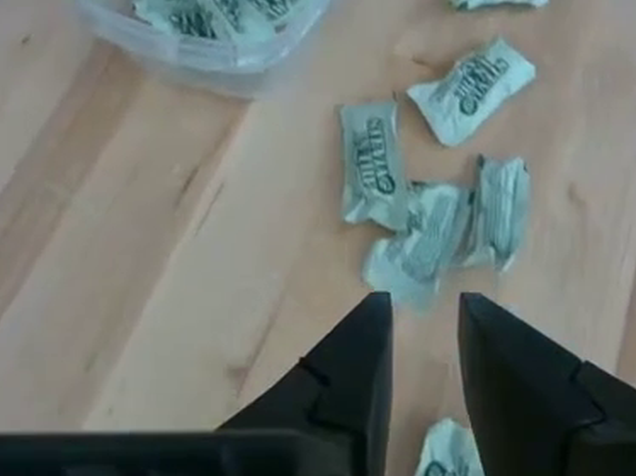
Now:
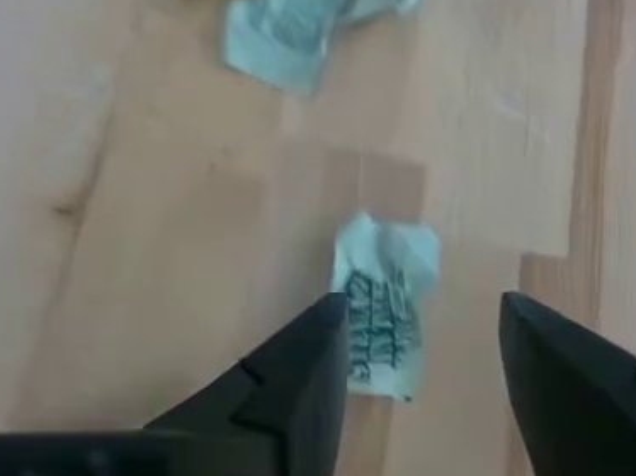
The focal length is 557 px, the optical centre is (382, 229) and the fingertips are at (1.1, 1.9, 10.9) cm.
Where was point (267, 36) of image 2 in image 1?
[398, 267]
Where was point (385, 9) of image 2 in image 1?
[486, 265]
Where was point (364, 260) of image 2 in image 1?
[441, 455]
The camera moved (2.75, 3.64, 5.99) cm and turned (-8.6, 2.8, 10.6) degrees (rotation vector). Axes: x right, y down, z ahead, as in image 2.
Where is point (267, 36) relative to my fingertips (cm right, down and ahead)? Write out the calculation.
In image 1: (398, 267)
Lens distortion: small
Corrected for the turn = (398, 267) rotated by (8.6, -2.8, -10.6) degrees = (370, 183)
Parallax in y = 183 - 36 = 147 px
Pixels from centre = 183 - 229 = -46 px
Depth = (focal length × move down - pixels from centre × move ahead) / parallax = (557 × 3.64 - (-46) × 5.99) / 147 = (2027.48 - (-275.54)) / 147 = 2303.02 / 147 = 15.7 cm
Right of the camera = (x - centre x) × depth / focal length = (267 - 382) × 15.7 / 557 = -3.2 cm
Down from the camera = (y - centre y) × depth / focal length = (36 - 229) × 15.7 / 557 = -5.4 cm
From the fingertips = (right, down, depth) - fingertips = (-3.2, -5.4, 15.7) - (1.1, 1.9, 10.9) = (-4.3, -7.3, 4.8) cm
Between the fingers? no
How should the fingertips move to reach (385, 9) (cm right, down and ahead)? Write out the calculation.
In image 1: (486, 265)
Lens distortion: small
Corrected for the turn = (486, 265) rotated by (8.6, -2.8, -10.6) degrees = (456, 165)
Parallax in y = 165 - 9 = 156 px
Pixels from centre = 165 - 229 = -64 px
Depth = (focal length × move down - pixels from centre × move ahead) / parallax = (557 × 3.64 - (-64) × 5.99) / 156 = (2027.48 - (-383.36)) / 156 = 2410.84 / 156 = 15.5 cm
Right of the camera = (x - centre x) × depth / focal length = (385 - 382) × 15.5 / 557 = 0.1 cm
Down from the camera = (y - centre y) × depth / focal length = (9 - 229) × 15.5 / 557 = -6.1 cm
From the fingertips = (right, down, depth) - fingertips = (0.1, -6.1, 15.5) - (1.1, 1.9, 10.9) = (-1.0, -8.0, 4.6) cm
Between the fingers? no
